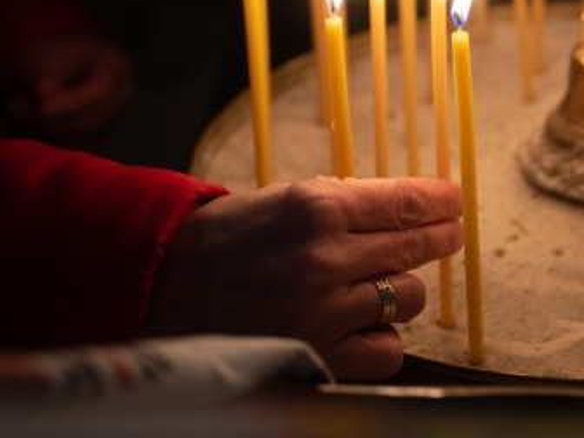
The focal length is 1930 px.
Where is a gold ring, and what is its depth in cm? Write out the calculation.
Pixel: (386, 301)
Opposite edges: (381, 278), (390, 324)
Apparent span = sqrt((390 - 381)**2 + (324 - 278)**2) = 47 px
Real span ~ 2.1 cm
Distance = focal length * real span / apparent span = 1930 * 2.1 / 47 = 86.2 cm
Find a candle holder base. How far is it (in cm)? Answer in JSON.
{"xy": [570, 162], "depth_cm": 99.8}
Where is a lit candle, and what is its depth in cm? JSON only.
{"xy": [440, 94], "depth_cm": 89.1}
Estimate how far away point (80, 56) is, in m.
1.278
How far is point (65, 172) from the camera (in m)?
0.885
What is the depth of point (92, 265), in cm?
85.4
